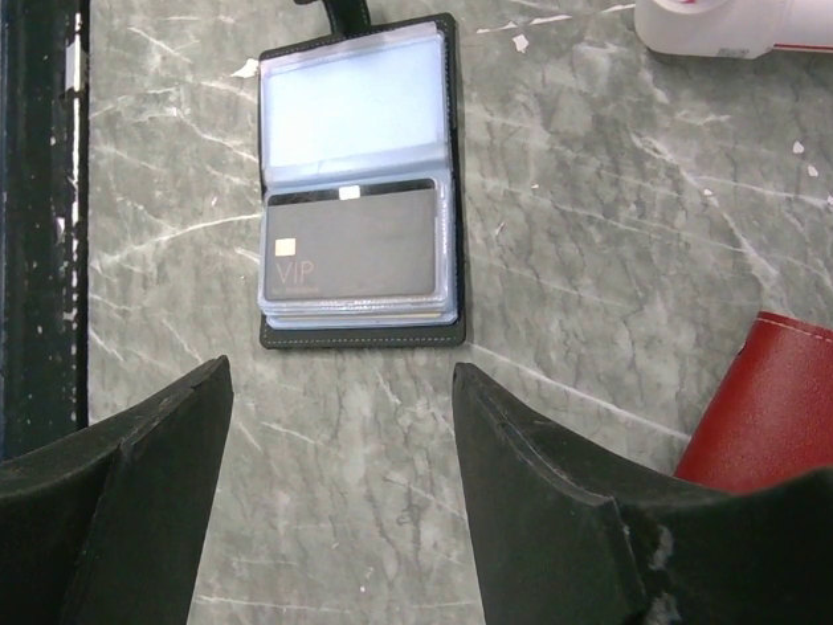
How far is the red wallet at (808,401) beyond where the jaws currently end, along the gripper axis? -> Roughly 23 millimeters.
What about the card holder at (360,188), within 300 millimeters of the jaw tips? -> Yes.
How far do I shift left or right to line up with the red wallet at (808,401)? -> About 166 millimeters right, I think.
